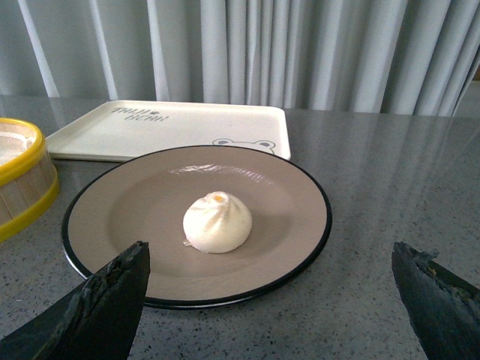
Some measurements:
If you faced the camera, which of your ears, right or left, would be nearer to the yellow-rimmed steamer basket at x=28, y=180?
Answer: Right.
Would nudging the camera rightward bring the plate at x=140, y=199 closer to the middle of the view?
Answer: No.
